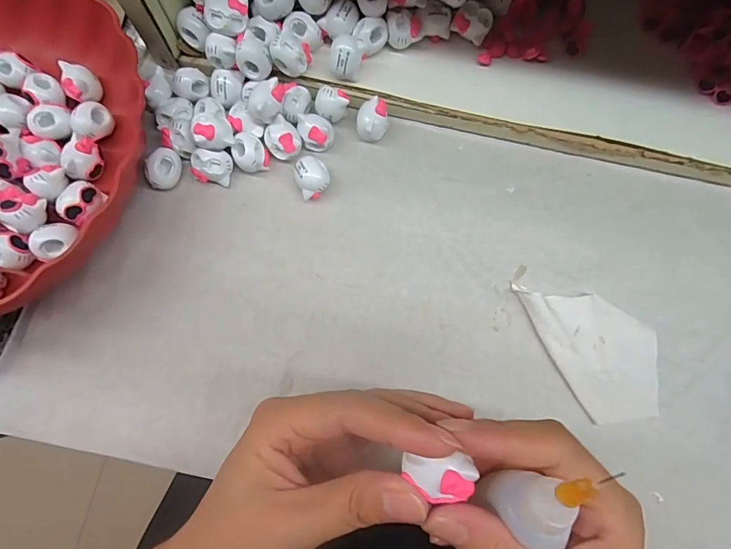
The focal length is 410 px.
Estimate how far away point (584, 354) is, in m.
0.24
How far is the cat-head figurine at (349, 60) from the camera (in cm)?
26.3
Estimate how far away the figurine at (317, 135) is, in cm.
27.2
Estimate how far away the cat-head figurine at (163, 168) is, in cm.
26.2
